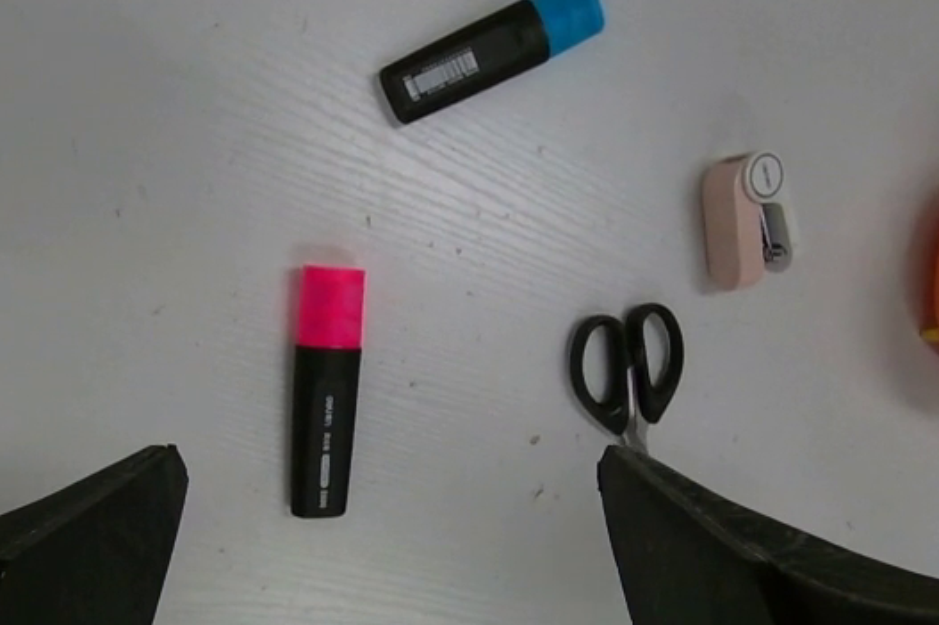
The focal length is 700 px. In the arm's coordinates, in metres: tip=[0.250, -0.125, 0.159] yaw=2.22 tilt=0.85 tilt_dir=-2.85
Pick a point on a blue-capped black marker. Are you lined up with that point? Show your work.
Blue-capped black marker: at (490, 52)
Going straight down, the gripper lands at: (271, 390)
Error right in the image ≈ 0.092 m
Error up in the image ≈ 0.137 m
Image right, in the arm's axes = (cos(yaw), sin(yaw)) = (cos(2.22), sin(2.22)) = (-0.605, 0.797)
Image up, in the arm's axes = (-sin(yaw), cos(yaw)) = (-0.797, -0.605)
Move = error right * image right + error up * image up = 0.092 * (-0.605, 0.797) + 0.137 * (-0.797, -0.605) = (-0.165, -0.010) m
New position = tip + move = (0.250, -0.125) + (-0.165, -0.010) = (0.085, -0.135) m
Length of the move = sqrt((-0.165)^2 + (-0.010)^2) = 0.165 m
Lined up (within 0.02 m)? 0.165 >= 0.02, so no
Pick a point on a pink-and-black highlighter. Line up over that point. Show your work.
Pink-and-black highlighter: at (326, 392)
Going straight down, the gripper lands at: (271, 390)
Error right in the image ≈ 0.021 m
Error up in the image ≈ -0.001 m
Image right, in the arm's axes = (cos(yaw), sin(yaw)) = (cos(2.22), sin(2.22)) = (-0.605, 0.797)
Image up, in the arm's axes = (-sin(yaw), cos(yaw)) = (-0.797, -0.605)
Move = error right * image right + error up * image up = 0.021 * (-0.605, 0.797) + (-0.001) * (-0.797, -0.605) = (-0.012, 0.017) m
New position = tip + move = (0.250, -0.125) + (-0.012, 0.017) = (0.238, -0.108) m
Length of the move = sqrt((-0.012)^2 + 0.017^2) = 0.021 m
Already lined up (within 0.02 m)? 0.021 >= 0.02, so no
